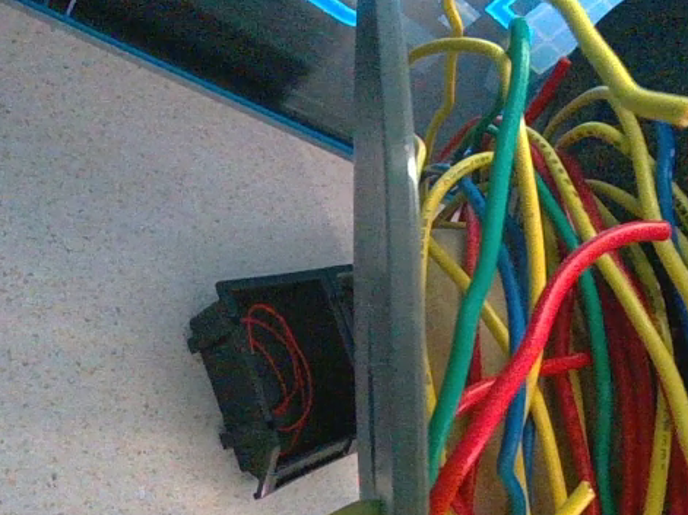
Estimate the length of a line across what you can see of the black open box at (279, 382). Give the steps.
True size: about 18.3 cm
Edge pixels: (266, 276), (292, 480)
Size in pixels = sqrt((292 - 266)^2 + (480 - 276)^2) = 206 px
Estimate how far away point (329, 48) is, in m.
0.622
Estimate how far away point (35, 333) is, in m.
0.426
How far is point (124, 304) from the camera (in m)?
0.482
